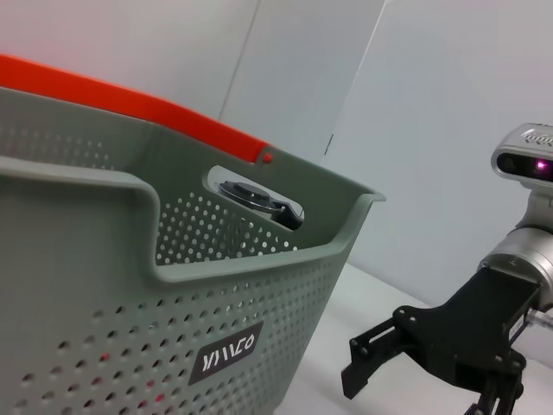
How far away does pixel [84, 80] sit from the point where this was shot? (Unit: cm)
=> 42.8 cm
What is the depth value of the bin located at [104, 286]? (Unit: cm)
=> 18.1 cm
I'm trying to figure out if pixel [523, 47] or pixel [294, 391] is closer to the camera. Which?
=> Pixel [294, 391]
